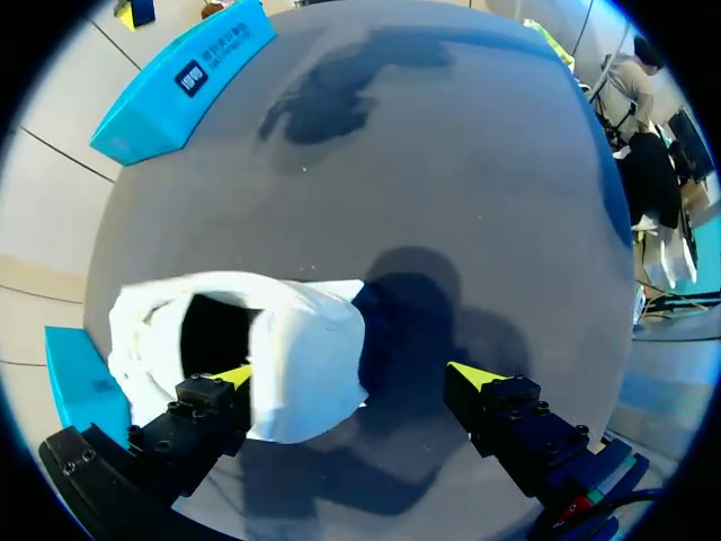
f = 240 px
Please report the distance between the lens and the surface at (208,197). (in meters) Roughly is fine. Somewhere near 0.22 meters.
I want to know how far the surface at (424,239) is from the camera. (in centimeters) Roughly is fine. I'd estimate 18 centimeters.
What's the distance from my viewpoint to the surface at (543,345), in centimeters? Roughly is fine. It's about 15 centimeters away.
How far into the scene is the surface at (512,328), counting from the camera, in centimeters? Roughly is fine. Looks like 16 centimeters.
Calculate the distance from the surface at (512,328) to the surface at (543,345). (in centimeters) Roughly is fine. About 4 centimeters, straight-line.
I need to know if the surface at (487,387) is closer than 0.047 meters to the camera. no
